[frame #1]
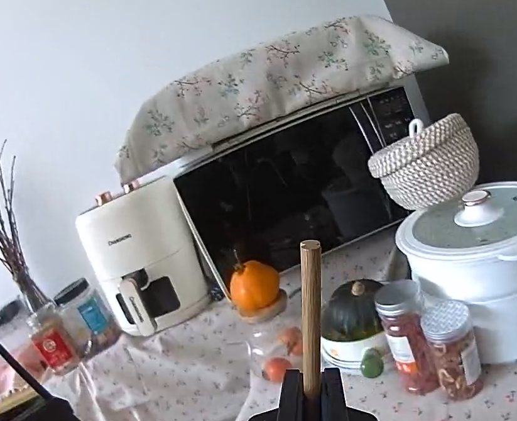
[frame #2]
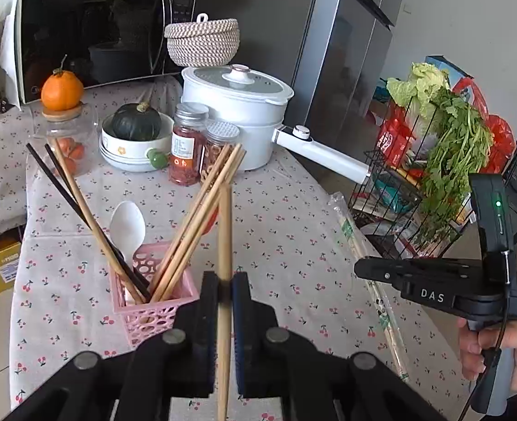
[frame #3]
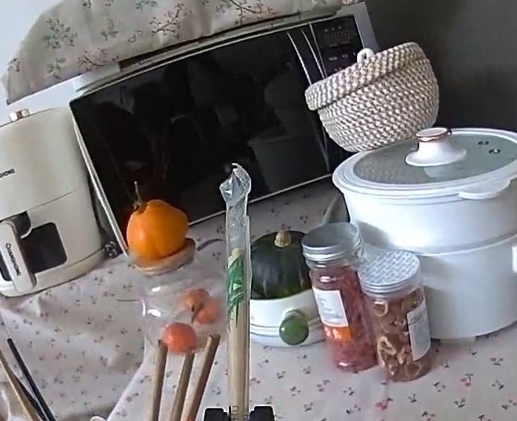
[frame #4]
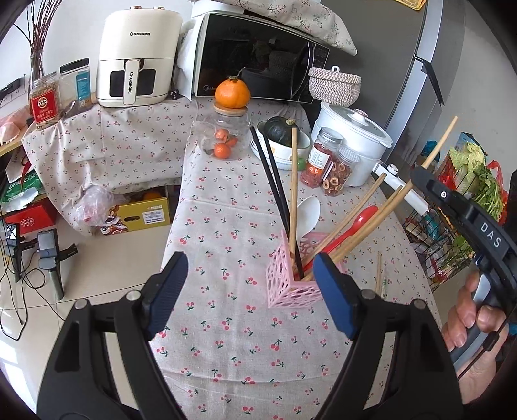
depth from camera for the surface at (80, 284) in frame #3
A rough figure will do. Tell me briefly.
Roughly 28 inches.
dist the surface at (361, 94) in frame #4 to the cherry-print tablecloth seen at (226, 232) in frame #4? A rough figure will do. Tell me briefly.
Roughly 30 inches in a straight line.
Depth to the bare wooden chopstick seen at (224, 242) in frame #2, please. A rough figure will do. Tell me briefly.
Looks like 5 inches.
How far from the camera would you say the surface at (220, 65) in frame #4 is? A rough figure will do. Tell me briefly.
Close to 17 inches.
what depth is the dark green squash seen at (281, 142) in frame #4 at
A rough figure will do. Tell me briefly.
Roughly 19 inches from the viewpoint.
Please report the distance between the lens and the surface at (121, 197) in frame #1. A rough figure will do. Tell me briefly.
It's 29 inches away.
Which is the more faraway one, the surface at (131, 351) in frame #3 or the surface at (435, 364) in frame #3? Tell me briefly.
I'd go with the surface at (131, 351) in frame #3.
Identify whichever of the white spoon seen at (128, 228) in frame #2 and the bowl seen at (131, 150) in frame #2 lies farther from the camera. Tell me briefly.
The bowl is the farther one.
